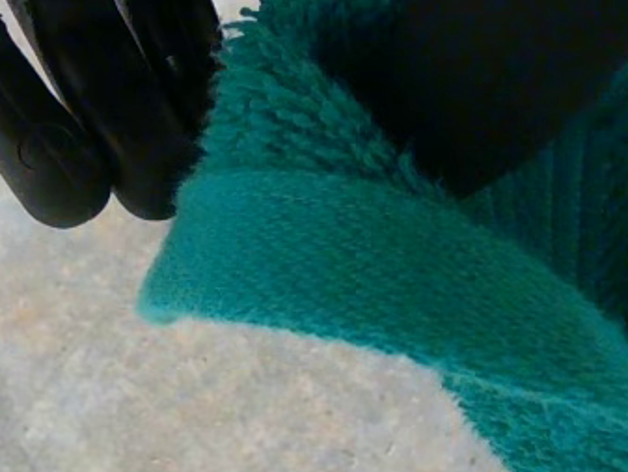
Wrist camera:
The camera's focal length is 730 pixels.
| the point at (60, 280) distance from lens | 53.8 centimetres. |
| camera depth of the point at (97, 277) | 54.2 centimetres. |
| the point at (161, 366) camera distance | 54.9 centimetres. |
